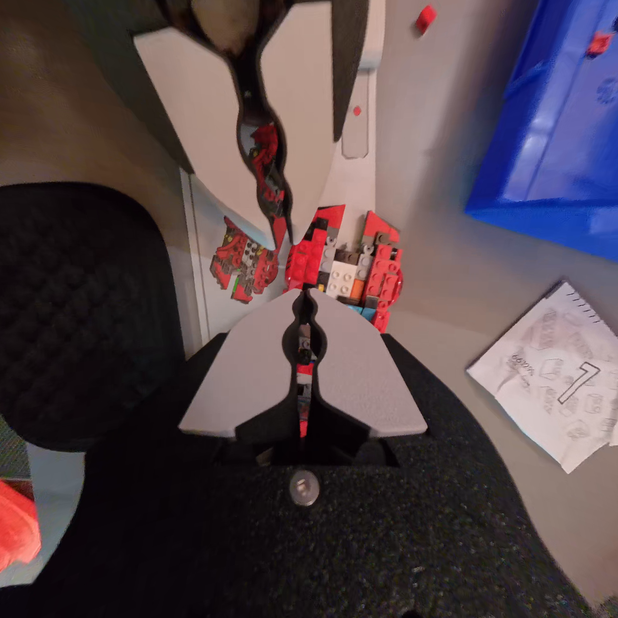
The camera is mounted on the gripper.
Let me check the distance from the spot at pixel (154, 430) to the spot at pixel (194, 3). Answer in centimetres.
about 14.1cm

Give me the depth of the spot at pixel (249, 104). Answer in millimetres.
about 148mm

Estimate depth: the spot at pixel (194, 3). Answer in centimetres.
about 9.2cm

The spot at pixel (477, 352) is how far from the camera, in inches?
about 7.8in

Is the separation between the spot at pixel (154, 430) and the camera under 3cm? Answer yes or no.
no

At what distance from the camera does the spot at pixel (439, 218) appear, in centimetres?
about 17.8cm

